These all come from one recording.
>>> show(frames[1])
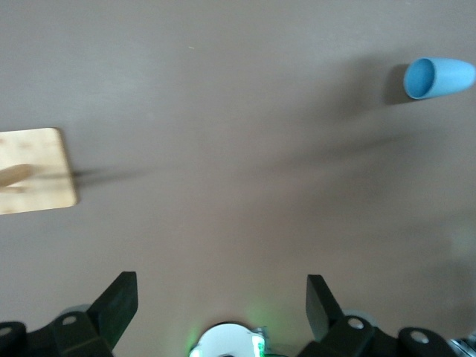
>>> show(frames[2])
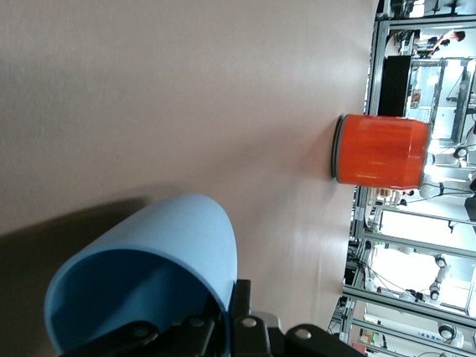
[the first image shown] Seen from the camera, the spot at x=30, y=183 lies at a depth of 56.3 centimetres.
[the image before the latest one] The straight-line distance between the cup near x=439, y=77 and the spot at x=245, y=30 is 37.4 centimetres.
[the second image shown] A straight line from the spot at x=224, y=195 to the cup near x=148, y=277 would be 14.0 centimetres long.
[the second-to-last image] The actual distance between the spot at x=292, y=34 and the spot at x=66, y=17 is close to 40.6 centimetres.
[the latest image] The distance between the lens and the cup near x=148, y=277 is 19.9 centimetres.
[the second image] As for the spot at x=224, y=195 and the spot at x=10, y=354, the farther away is the spot at x=224, y=195.
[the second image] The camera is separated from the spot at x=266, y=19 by 36.2 centimetres.
